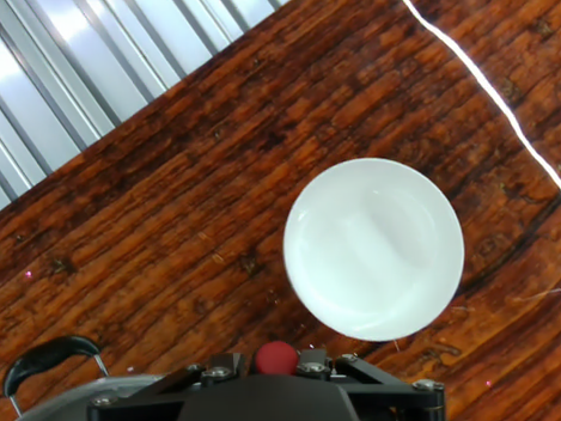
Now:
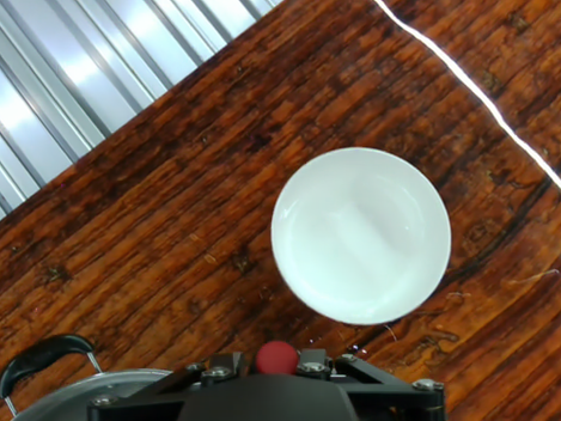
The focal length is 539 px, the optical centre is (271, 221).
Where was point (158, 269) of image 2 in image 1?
[165, 266]
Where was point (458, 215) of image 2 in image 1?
[469, 228]
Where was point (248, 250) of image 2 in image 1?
[256, 252]
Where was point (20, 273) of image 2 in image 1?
[24, 263]
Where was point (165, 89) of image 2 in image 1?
[178, 78]
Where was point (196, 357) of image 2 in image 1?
[199, 357]
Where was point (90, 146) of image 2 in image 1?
[99, 135]
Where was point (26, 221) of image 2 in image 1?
[32, 210]
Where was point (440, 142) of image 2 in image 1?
[456, 151]
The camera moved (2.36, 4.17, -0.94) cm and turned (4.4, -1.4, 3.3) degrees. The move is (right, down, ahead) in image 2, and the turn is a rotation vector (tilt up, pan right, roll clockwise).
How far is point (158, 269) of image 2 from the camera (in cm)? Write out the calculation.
Match in image 1: (165, 266)
Lens distortion: small
With the camera's turn undone = (165, 266) rotated by (-4.4, 1.4, -3.3) degrees = (182, 313)
Parallax in y = 313 - 269 = 44 px
Pixels from centre = 313 - 221 = 92 px
Depth = (focal length * move down - pixels from centre * move ahead) / parallax = (539 * 4.17 - 92 * (-0.94)) / 44 = (2247.63 - (-86.48)) / 44 = 2334.11 / 44 = 53.0 cm
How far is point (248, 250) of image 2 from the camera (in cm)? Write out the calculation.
Match in image 1: (256, 252)
Lens distortion: small
With the camera's turn undone = (256, 252) rotated by (-4.4, 1.4, -3.3) degrees = (272, 294)
Parallax in y = 294 - 250 = 44 px
Pixels from centre = 294 - 221 = 73 px
Depth = (focal length * move down - pixels from centre * move ahead) / parallax = (539 * 4.17 - 73 * (-0.94)) / 44 = (2247.63 - (-68.62)) / 44 = 2316.25 / 44 = 52.6 cm
